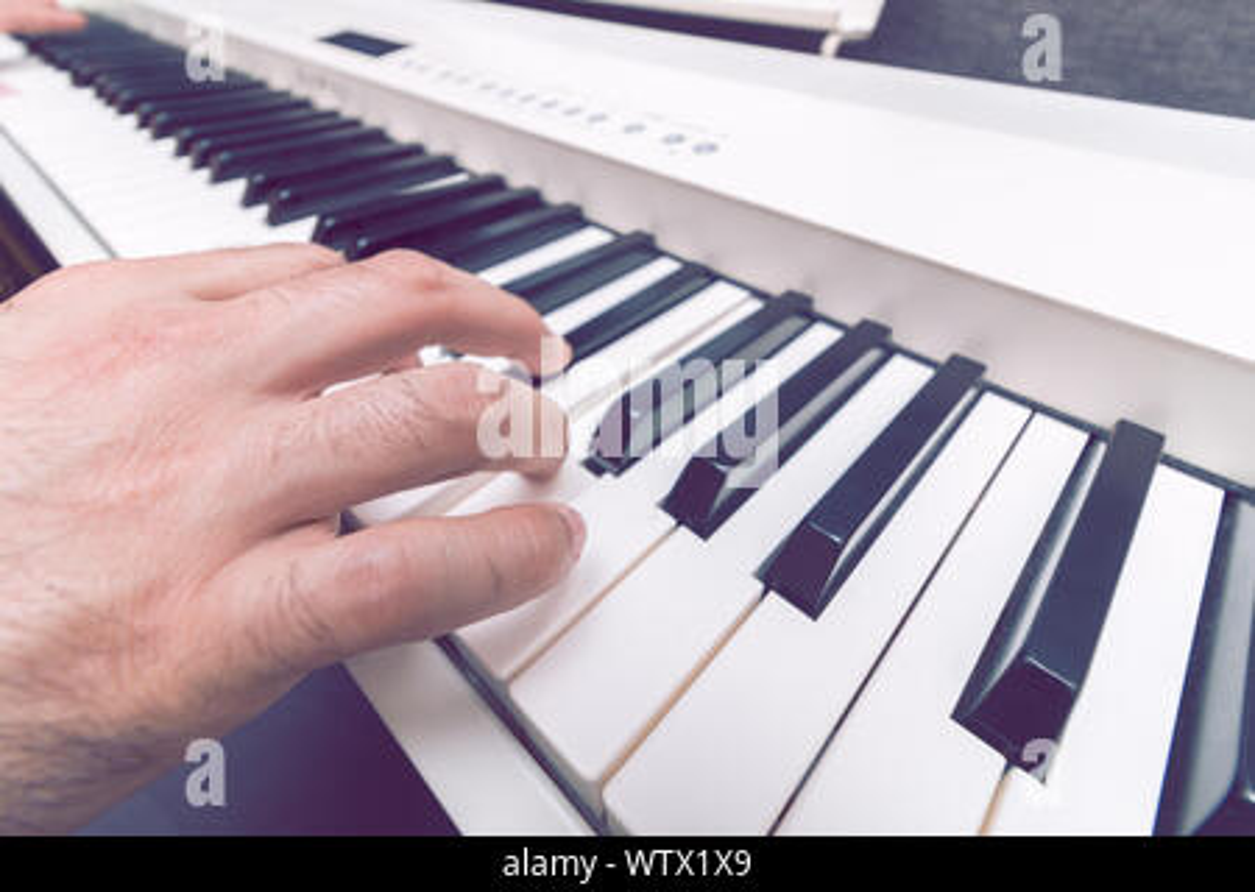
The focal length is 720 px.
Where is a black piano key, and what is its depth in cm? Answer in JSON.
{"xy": [1061, 611], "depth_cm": 16.4}
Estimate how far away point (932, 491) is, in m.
0.206
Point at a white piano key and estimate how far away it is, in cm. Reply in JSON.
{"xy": [667, 600], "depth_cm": 17.9}
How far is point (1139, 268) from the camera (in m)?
0.199
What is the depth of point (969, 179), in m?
0.235
